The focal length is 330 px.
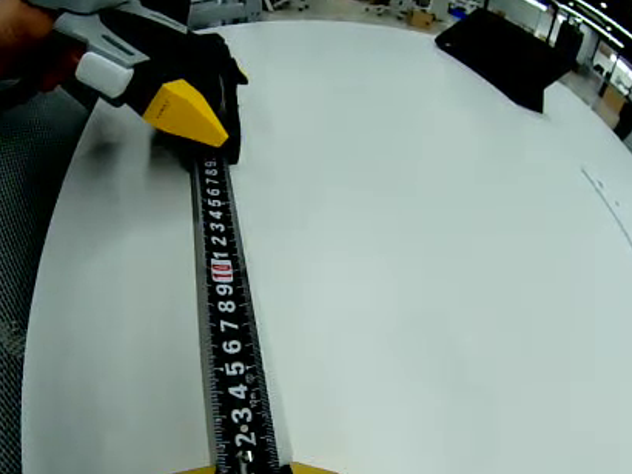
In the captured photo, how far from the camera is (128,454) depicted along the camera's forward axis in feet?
0.32

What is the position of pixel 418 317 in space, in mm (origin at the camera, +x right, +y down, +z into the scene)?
(54, 39, 160)

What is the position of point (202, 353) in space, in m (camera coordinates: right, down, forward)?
(-0.050, 0.052, 0.133)

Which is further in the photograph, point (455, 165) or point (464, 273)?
point (455, 165)

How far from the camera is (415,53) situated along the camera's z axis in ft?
1.46

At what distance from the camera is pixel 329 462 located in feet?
0.36

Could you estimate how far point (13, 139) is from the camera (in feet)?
0.62

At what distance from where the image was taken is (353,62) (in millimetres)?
368

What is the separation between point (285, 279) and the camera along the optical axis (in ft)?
0.54

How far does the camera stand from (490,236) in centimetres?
20.6

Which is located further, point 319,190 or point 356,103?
point 356,103

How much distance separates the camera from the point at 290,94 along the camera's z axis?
0.949ft

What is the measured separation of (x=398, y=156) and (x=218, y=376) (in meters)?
0.20

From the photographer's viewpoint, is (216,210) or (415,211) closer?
(216,210)

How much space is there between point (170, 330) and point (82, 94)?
13.08 inches

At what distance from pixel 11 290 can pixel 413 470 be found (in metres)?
0.26

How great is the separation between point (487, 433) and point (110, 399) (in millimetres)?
185

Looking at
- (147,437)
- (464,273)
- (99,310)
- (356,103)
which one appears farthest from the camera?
(356,103)

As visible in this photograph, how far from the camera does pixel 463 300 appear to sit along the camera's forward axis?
170mm

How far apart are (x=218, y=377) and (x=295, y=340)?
0.04 meters

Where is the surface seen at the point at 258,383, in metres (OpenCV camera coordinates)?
(-0.021, 0.057, 0.115)

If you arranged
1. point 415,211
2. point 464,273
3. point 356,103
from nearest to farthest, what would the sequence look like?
point 464,273, point 415,211, point 356,103
